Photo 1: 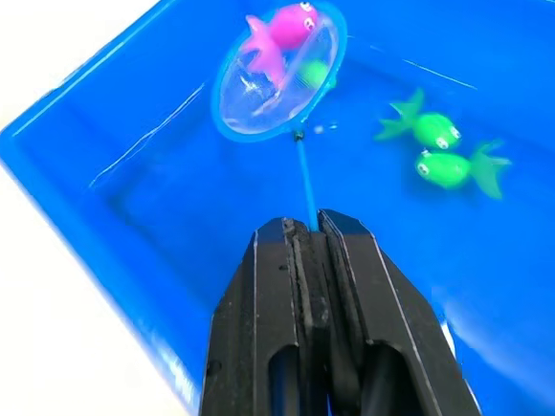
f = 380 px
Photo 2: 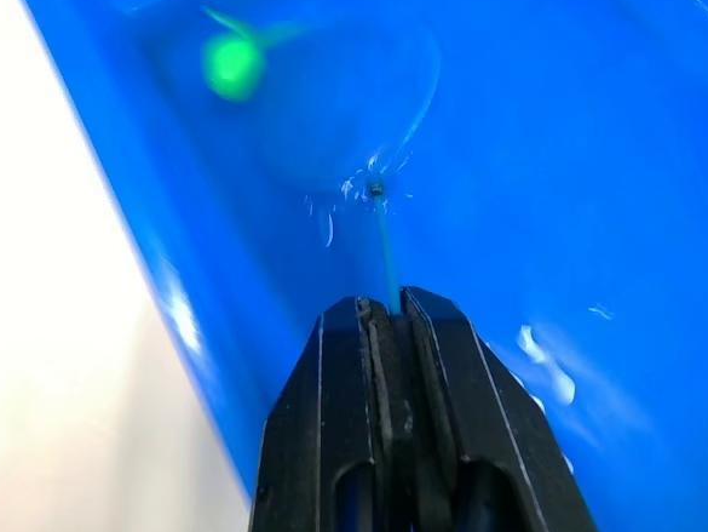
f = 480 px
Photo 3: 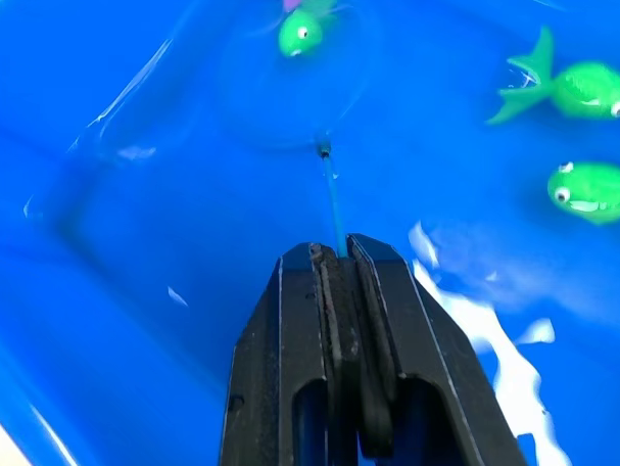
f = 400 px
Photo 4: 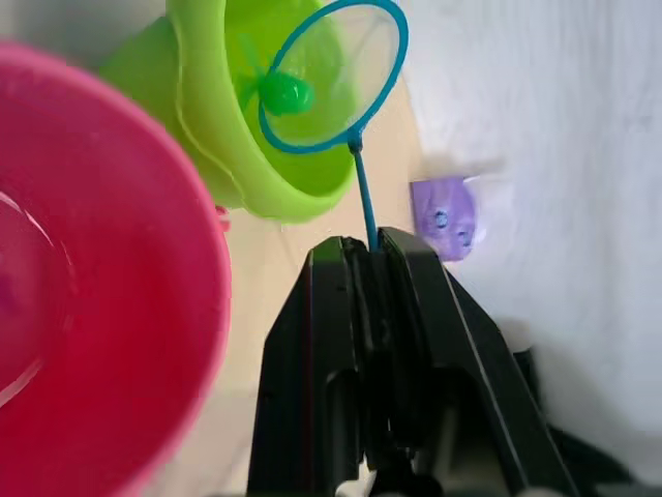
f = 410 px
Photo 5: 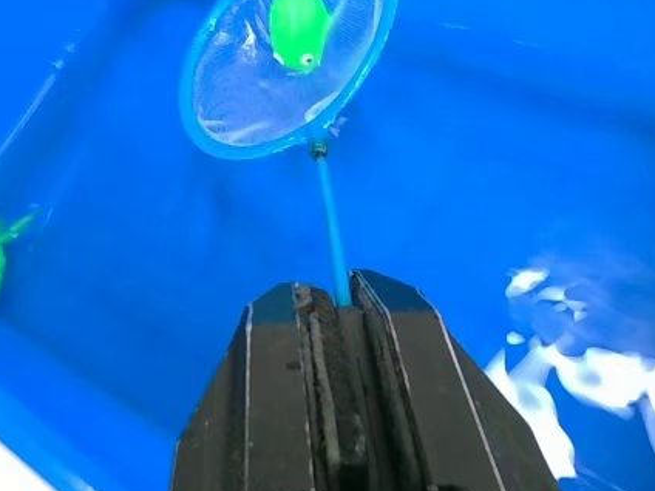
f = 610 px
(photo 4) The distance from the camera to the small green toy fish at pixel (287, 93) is 0.181 meters.
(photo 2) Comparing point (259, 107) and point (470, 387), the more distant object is point (259, 107).
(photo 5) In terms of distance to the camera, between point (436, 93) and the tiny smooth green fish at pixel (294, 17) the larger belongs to point (436, 93).
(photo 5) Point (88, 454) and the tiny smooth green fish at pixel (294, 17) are 0.131 meters apart.
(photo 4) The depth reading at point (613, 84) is 0.533 meters.
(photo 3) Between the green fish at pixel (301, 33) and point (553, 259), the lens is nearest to point (553, 259).
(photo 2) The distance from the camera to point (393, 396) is 0.064 meters.
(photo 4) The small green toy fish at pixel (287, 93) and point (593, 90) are 0.554 meters apart.
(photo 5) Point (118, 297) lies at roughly 0.215 meters from the camera.
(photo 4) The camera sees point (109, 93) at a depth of 0.097 meters.
